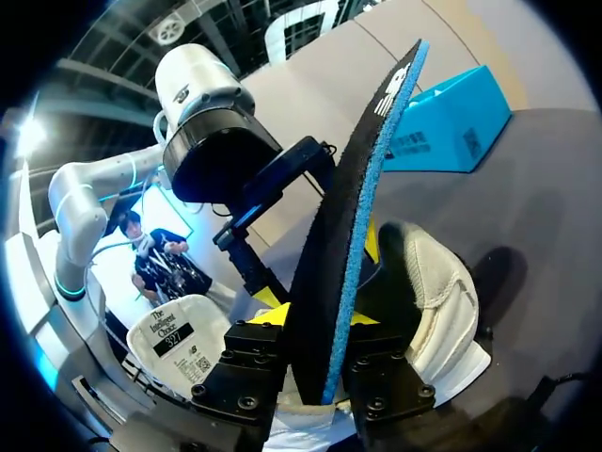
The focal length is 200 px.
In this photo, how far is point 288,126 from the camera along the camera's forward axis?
143.3 centimetres

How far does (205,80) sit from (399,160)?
17.85 inches

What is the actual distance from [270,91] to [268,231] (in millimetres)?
1292

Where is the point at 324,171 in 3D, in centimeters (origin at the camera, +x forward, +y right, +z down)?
(14.8, 0.8, -4.6)

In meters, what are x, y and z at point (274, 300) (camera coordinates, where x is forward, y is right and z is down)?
(0.163, -0.035, 0.060)

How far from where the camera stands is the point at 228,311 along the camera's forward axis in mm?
1382

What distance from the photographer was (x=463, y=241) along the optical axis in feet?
0.60

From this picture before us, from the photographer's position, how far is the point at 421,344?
0.07m

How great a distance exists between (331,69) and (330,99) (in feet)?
1.05

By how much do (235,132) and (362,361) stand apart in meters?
0.13

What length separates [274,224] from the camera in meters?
1.82

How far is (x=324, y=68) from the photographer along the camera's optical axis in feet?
4.42

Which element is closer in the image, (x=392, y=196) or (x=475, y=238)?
(x=475, y=238)

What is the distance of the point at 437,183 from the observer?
309 mm

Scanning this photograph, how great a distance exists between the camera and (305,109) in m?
1.46

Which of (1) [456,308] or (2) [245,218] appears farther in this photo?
(2) [245,218]

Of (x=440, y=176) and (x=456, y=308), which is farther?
(x=440, y=176)

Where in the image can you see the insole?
(353, 226)
